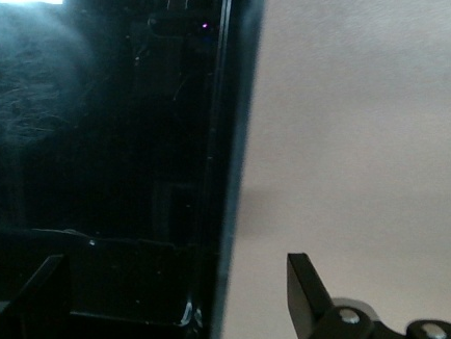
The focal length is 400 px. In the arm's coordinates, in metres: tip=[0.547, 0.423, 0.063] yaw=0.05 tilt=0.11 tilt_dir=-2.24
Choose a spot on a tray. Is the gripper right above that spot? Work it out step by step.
Tray: at (26, 126)
Where the gripper would land: (190, 212)
Error right in the image ≈ -0.083 m
Error up in the image ≈ 0.048 m
Image right, in the arm's axes = (cos(yaw), sin(yaw)) = (cos(0.05), sin(0.05)) = (0.999, 0.050)
Image up, in the arm's axes = (-sin(yaw), cos(yaw)) = (-0.050, 0.999)
Move = error right * image right + error up * image up = -0.083 * (0.999, 0.050) + 0.048 * (-0.050, 0.999) = (-0.085, 0.044) m
Goal = tip + move = (0.547, 0.423) + (-0.085, 0.044) = (0.462, 0.467) m
Length of the move = sqrt((-0.085)^2 + 0.044^2) = 0.096 m
Lined up (within 0.02 m)? 0.096 >= 0.02, so no
